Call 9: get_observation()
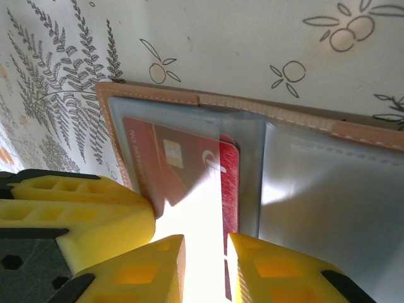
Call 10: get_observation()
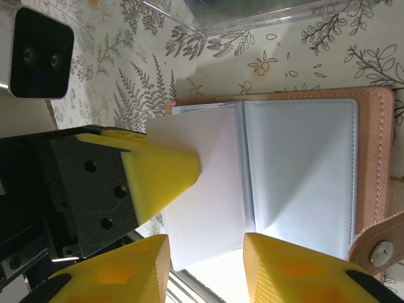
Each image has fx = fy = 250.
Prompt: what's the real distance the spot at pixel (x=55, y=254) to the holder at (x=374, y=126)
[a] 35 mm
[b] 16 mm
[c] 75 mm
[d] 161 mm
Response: d

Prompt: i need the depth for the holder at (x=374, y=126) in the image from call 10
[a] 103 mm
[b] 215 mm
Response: a

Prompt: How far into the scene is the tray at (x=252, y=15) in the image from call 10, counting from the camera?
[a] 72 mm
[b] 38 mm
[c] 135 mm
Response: c

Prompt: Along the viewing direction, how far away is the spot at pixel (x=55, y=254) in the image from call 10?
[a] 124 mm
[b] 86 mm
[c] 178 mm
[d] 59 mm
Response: a

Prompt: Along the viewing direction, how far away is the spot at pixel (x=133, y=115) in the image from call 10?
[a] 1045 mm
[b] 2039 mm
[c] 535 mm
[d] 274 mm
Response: d

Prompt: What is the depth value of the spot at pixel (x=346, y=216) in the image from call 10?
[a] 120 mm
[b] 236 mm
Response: a

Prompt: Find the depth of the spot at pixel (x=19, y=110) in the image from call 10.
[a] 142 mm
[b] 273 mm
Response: a

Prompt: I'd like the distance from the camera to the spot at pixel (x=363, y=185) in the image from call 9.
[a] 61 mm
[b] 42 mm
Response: a

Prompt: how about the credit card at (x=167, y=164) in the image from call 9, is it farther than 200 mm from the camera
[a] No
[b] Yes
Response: a

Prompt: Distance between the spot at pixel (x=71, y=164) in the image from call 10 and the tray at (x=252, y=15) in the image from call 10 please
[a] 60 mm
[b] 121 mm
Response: b

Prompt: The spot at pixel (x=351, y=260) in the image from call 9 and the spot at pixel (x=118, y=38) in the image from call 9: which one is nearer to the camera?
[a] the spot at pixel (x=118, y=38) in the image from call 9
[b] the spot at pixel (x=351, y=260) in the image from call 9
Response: b

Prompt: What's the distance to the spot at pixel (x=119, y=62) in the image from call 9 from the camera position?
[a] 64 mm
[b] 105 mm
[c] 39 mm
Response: b

